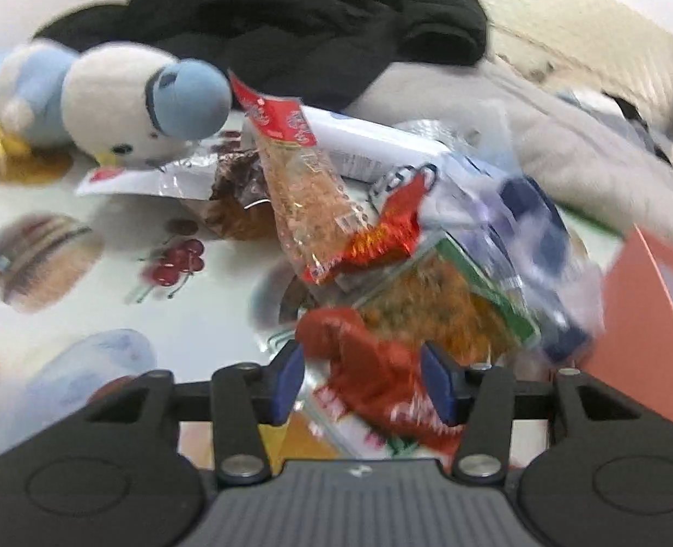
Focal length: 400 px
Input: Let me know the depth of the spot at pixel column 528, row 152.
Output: 474 mm.
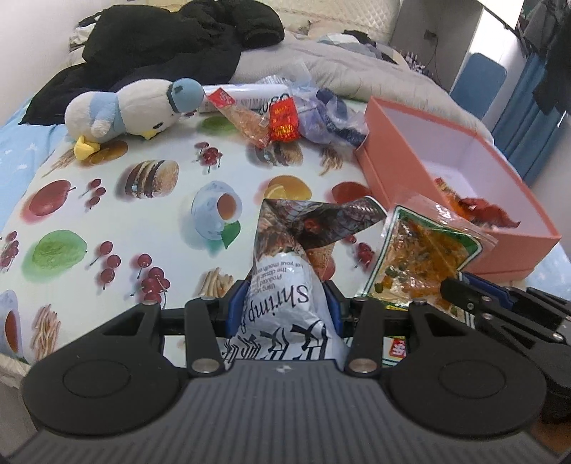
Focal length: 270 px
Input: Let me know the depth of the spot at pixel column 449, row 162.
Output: 549 mm.
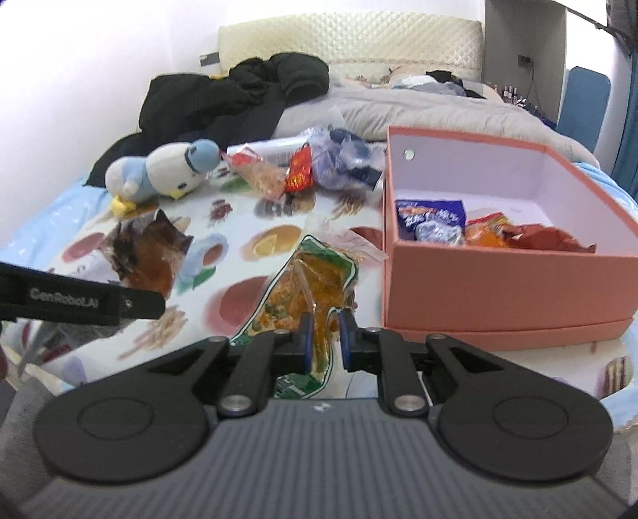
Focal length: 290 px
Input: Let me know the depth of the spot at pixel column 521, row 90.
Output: 1520 mm.
